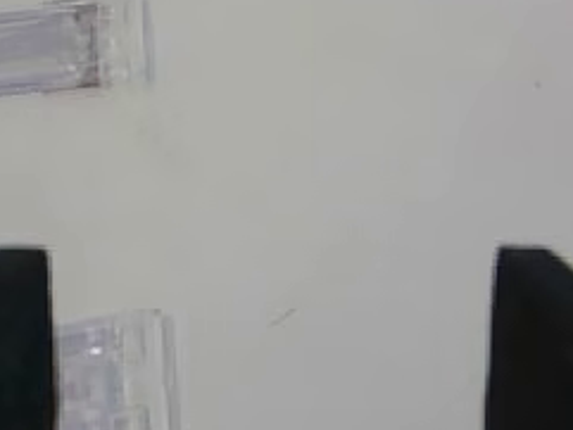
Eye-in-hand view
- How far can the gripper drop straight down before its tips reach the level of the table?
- ~200 millimetres
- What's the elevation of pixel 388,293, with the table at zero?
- ~0 millimetres
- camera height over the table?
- ~314 millimetres
